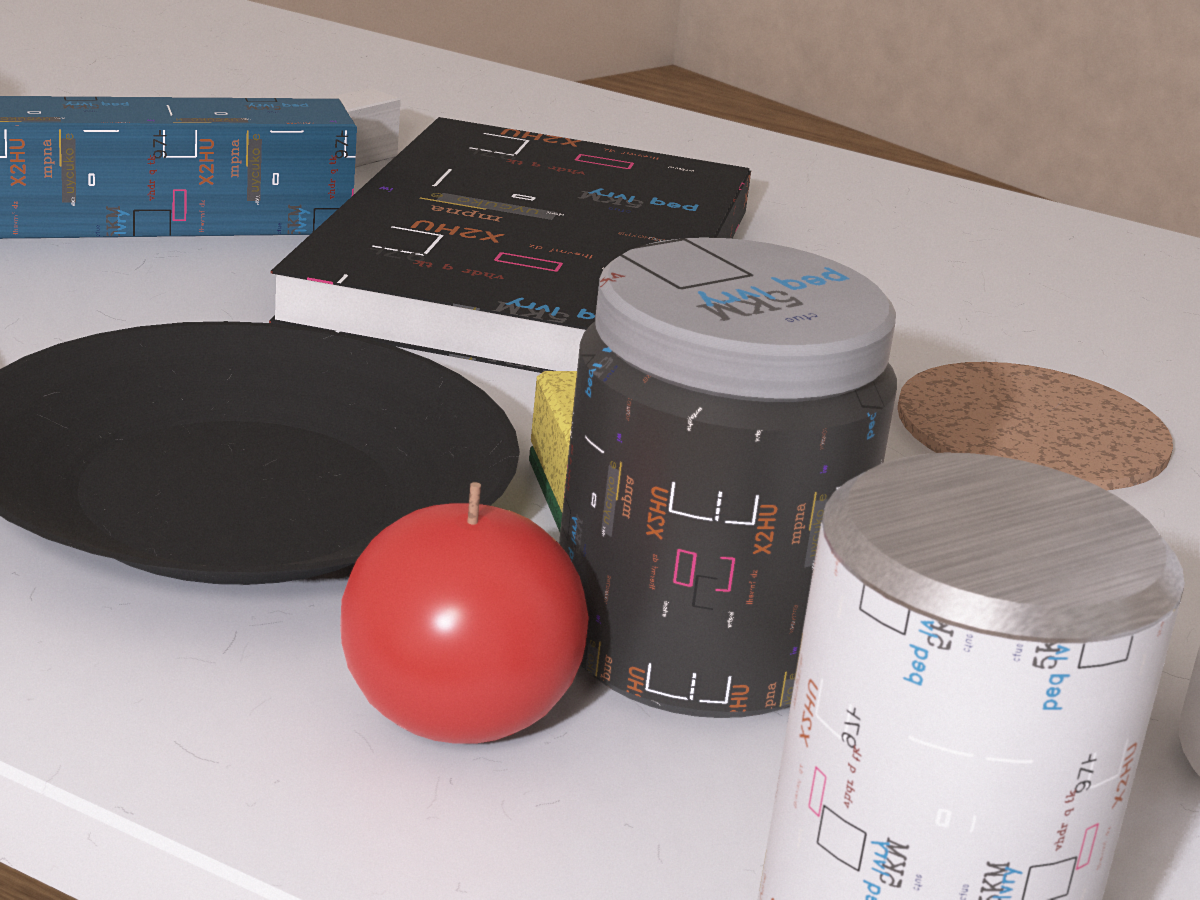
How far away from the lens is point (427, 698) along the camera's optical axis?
471 millimetres

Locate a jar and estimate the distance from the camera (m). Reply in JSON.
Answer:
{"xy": [716, 462], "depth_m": 0.481}

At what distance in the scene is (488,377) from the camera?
69.8 centimetres

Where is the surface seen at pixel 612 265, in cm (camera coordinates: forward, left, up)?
(50.9, -0.3, 4.7)

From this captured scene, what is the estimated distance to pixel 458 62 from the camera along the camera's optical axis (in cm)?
105.4

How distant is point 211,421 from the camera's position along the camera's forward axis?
63.6 centimetres

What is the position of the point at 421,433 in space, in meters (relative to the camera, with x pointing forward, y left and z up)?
(0.627, 0.056, 0.005)

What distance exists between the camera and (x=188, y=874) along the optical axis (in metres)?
0.45

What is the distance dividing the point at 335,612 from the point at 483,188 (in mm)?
308

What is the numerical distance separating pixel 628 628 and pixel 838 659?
0.501 ft

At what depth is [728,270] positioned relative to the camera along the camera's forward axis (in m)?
0.52

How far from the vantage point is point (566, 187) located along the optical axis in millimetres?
827

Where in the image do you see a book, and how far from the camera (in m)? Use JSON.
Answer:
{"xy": [496, 241], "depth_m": 0.762}

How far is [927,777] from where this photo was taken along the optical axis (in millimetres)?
354

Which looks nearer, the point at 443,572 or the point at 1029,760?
the point at 1029,760

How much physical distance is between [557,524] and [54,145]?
283 millimetres

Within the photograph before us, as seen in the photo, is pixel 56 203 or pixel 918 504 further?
pixel 56 203

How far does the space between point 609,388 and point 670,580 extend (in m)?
0.05

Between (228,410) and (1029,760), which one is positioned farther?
(228,410)
